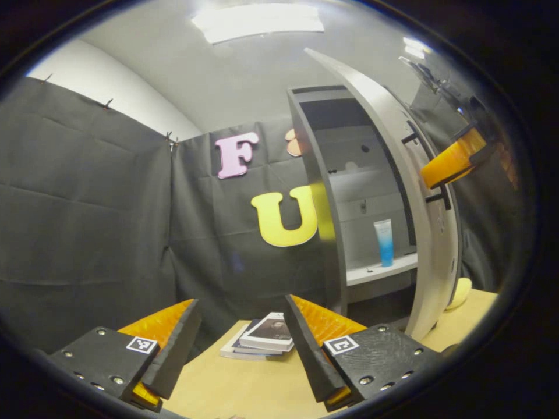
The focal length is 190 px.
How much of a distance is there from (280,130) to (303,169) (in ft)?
1.255

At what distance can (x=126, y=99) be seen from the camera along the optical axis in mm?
948

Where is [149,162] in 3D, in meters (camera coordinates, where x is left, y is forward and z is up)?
(0.803, 0.933, 0.351)

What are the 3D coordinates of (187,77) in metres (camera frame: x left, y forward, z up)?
(0.924, 1.410, 1.750)

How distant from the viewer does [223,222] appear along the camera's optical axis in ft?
3.230

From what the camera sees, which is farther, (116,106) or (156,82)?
(156,82)

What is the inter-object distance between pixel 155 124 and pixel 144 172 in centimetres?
100.5

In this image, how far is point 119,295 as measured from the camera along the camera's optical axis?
497mm

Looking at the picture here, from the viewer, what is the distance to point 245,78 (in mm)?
1680

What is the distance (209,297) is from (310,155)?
3.087 ft

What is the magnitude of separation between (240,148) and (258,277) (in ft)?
2.926

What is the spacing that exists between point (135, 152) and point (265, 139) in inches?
33.08

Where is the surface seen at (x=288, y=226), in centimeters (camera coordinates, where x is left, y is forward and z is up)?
(-4.8, 94.7, -9.6)

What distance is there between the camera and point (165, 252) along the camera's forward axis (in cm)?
88.2

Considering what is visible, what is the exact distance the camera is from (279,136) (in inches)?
44.75

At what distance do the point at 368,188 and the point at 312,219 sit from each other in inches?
13.15

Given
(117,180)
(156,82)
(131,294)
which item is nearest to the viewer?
(131,294)

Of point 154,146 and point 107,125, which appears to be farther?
point 154,146

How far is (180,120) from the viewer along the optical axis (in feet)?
6.279

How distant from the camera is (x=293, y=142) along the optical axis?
109.9cm

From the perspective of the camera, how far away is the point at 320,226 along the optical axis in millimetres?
666

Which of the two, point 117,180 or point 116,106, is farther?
point 116,106

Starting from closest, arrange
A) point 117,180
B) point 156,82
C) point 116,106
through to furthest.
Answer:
point 117,180 < point 116,106 < point 156,82
